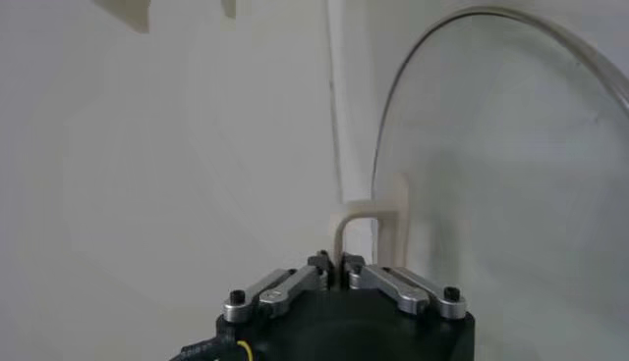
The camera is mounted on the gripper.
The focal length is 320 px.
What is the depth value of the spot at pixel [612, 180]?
It's about 110 millimeters away.
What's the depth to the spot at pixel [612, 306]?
About 116 millimeters from the camera.
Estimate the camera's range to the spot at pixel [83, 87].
Somewhere near 455 millimeters.
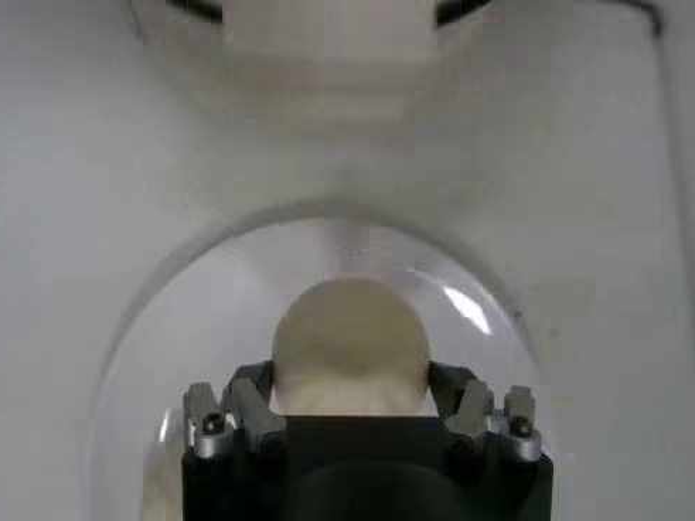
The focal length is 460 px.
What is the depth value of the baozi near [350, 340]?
It's about 225 millimeters away.
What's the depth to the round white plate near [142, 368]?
About 315 millimeters from the camera.
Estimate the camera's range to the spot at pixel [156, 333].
Somewhere near 317 millimeters.
